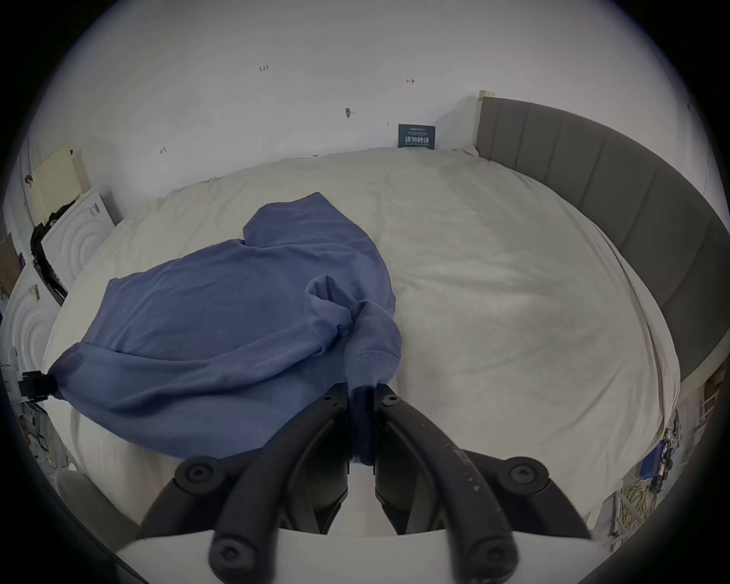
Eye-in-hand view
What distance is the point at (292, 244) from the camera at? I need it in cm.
30.3 centimeters
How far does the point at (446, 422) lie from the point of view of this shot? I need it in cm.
16.5 centimeters
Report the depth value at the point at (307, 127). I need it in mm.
738 millimeters
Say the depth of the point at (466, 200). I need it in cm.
40.9 centimeters
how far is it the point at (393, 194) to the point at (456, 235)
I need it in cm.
18.0 centimeters
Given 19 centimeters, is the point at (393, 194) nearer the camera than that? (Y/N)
N
